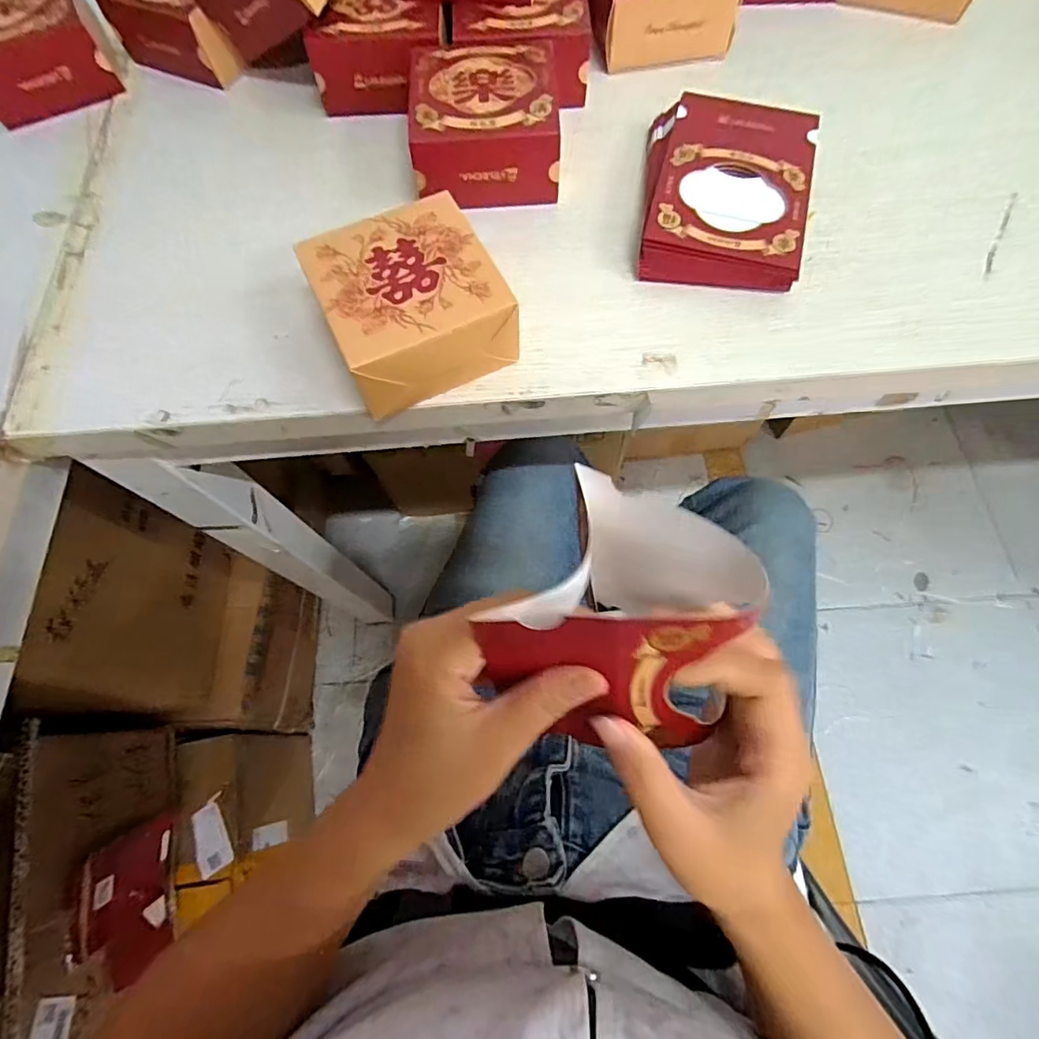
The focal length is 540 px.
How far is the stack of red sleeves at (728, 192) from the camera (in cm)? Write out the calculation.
Edge pixels: (735, 99), (714, 287)
Actual size ≈ 13.3 cm
Apparent size = √((735 - 714)² + (287 - 99)²) = 189 px
Depth = focal length · actual size / apparent size = 540 · 13.3 / 189 = 38.0 cm
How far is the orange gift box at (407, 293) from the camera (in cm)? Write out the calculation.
Edge pixels: (377, 215), (455, 388)
Actual size ≈ 11.8 cm
Apparent size = √((455 - 377)² + (388 - 215)²) = 190 px
Depth = focal length · actual size / apparent size = 540 · 11.8 / 190 = 33.5 cm
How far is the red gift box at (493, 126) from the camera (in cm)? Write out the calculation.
Edge pixels: (483, 45), (483, 209)
Actual size ≈ 11.9 cm
Apparent size = 209 - 45 = 164 px
Depth = focal length · actual size / apparent size = 540 · 11.9 / 164 = 39.2 cm
